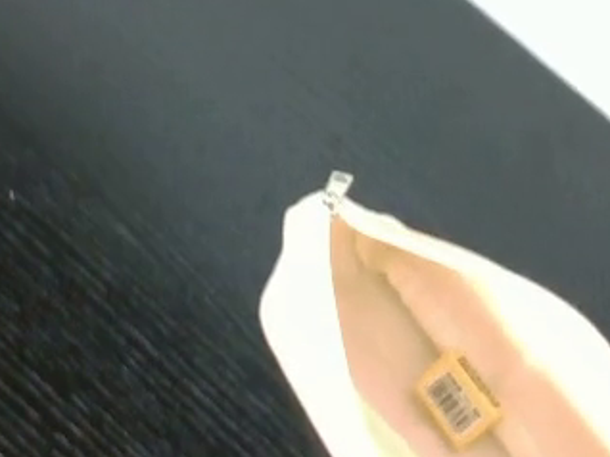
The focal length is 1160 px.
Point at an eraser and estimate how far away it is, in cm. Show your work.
Pixel: (461, 400)
Edges: (434, 365), (482, 437)
Span in the image = sqrt((482 - 434)^2 + (437 - 365)^2) = 87 px
Real span: about 3.3 cm
Depth = focal length * real span / span in the image = 1160 * 3.3 / 87 = 44.0 cm
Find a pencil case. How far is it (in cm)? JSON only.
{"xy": [298, 325], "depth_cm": 47.5}
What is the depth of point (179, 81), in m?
0.522
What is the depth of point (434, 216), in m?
0.506
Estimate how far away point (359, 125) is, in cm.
52.0
